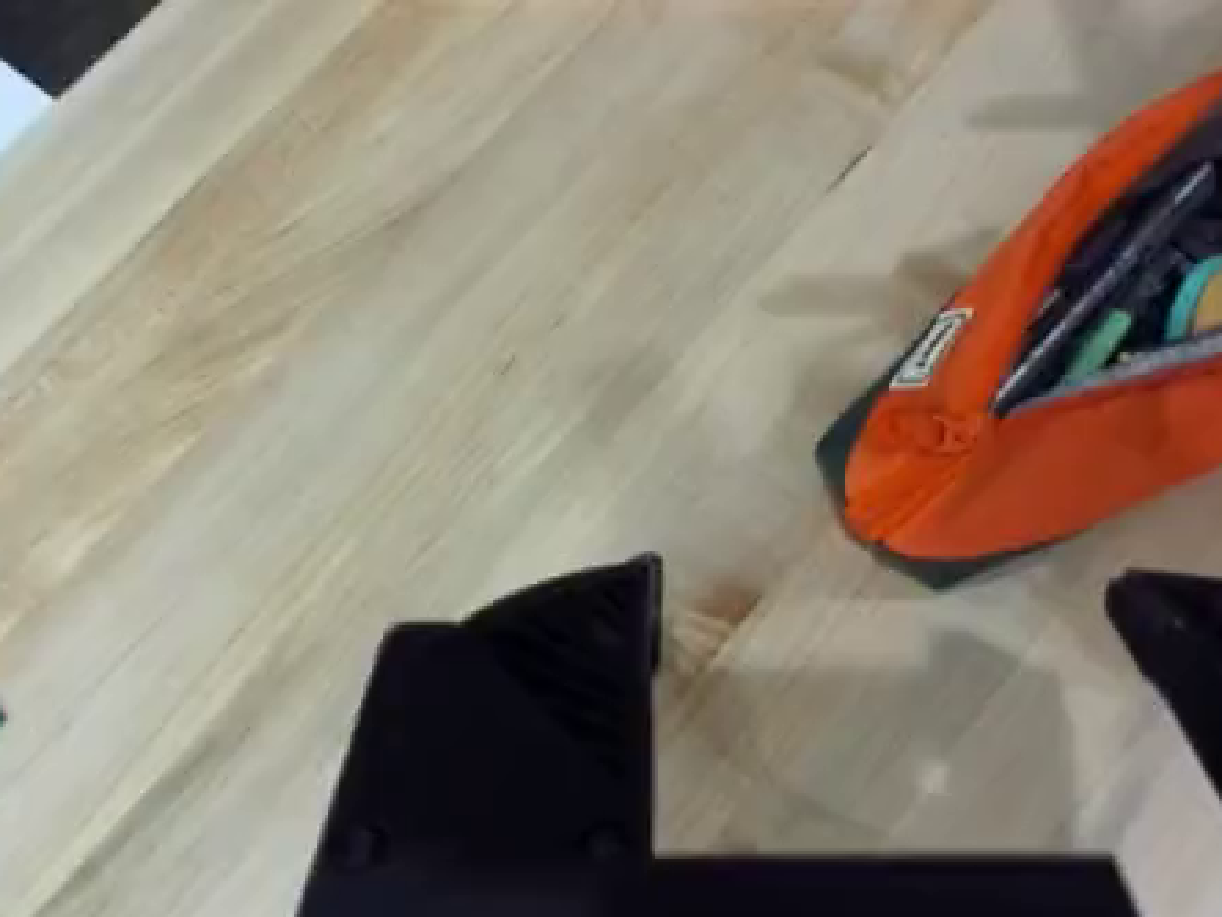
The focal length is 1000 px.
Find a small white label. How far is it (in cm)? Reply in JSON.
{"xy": [923, 359], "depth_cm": 37.6}
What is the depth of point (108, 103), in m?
0.471
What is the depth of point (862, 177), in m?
0.442
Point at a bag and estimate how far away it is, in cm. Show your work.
Pixel: (1198, 290)
Opposite edges: (1033, 213), (1212, 467)
Size in pixels = √((1212 - 1033)² + (467 - 213)²) = 311 px
Actual size ≈ 10.8 cm
Distance from the camera = focal length · actual size / size in pixels = 1000 · 10.8 / 311 = 34.7 cm
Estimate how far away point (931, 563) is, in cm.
39.7
